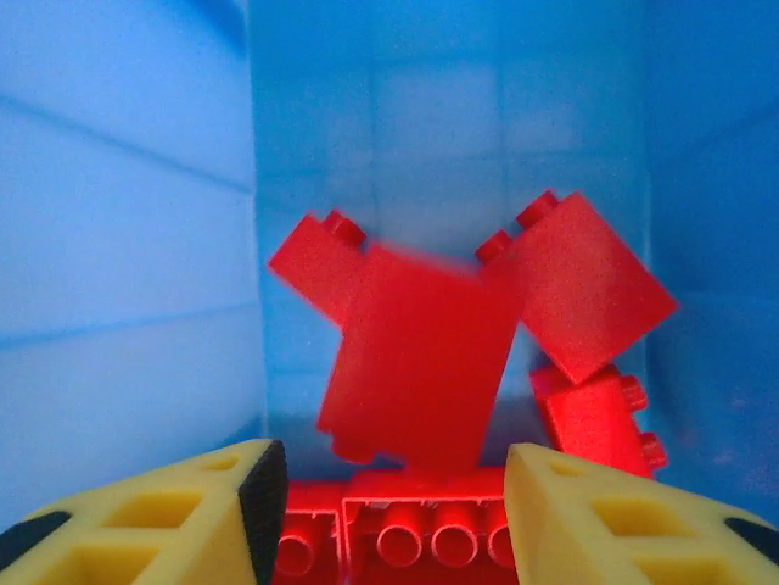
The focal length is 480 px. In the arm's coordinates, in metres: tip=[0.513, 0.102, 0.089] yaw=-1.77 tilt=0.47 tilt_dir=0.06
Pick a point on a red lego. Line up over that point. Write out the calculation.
Red lego: pixel (588, 295)
Spot straight below the gripper: (403, 438)
Offset right in the image ≈ 0.045 m
Offset up in the image ≈ 0.033 m
Image right, in the arm's axes = (cos(yaw), sin(yaw)) = (cos(-1.77), sin(-1.77)) = (-0.198, -0.980)
Image up, in the arm's axes = (-sin(yaw), cos(yaw)) = (0.980, -0.198)
Move = offset right * image right + offset up * image up = 0.045 * (-0.198, -0.980) + 0.033 * (0.980, -0.198) = (0.023, -0.051) m
Target = tip + move = (0.513, 0.102) + (0.023, -0.051) = (0.536, 0.051) m
Length of the move = sqrt(0.023^2 + (-0.051)^2) = 0.056 m
Lined up before the move (within 0.02 m)? 0.056 >= 0.02, so no
